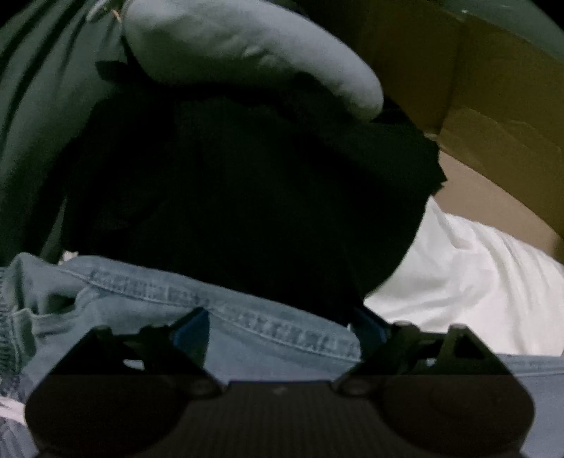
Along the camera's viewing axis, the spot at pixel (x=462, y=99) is 239 millimeters out.
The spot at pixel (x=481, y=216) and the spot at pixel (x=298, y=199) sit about 261 millimeters from each other.
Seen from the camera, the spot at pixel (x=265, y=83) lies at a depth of 145 millimeters.
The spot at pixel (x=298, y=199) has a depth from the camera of 139 millimeters.
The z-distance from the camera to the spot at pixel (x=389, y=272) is 148 millimeters.
